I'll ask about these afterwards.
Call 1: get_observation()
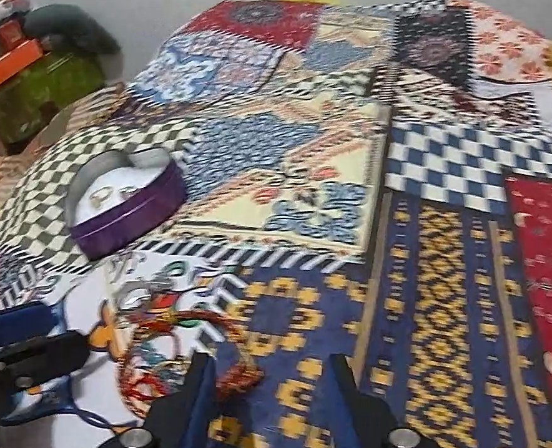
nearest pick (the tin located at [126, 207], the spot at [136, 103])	the tin located at [126, 207]
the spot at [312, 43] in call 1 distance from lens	626 millimetres
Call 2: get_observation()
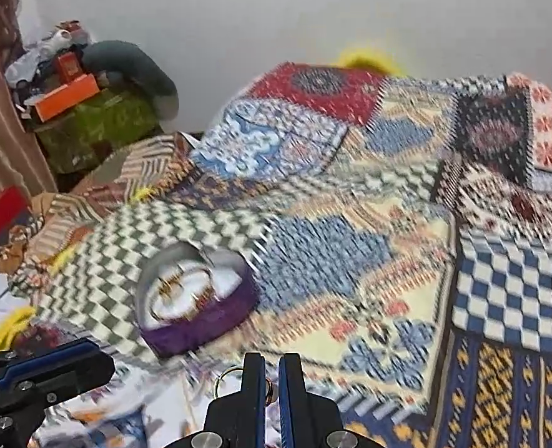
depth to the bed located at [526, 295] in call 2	242 millimetres
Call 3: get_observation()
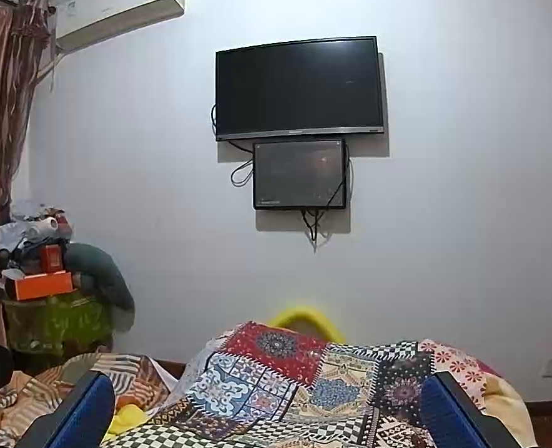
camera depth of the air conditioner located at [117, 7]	1737 millimetres
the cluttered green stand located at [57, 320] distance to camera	1508 millimetres
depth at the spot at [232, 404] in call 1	131 millimetres
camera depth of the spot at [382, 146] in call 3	1567 millimetres
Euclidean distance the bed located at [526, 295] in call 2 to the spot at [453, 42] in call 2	1231 millimetres
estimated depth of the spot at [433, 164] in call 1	251 millimetres
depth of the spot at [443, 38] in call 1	564 millimetres
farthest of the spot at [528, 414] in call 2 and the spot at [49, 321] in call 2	the spot at [49, 321] in call 2
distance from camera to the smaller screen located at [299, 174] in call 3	1588 millimetres
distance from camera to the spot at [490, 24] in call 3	1408 millimetres
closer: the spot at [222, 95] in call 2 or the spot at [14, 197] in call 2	the spot at [14, 197] in call 2
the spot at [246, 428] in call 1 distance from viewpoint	121 millimetres
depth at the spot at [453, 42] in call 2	1154 millimetres
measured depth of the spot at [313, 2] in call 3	1610 millimetres
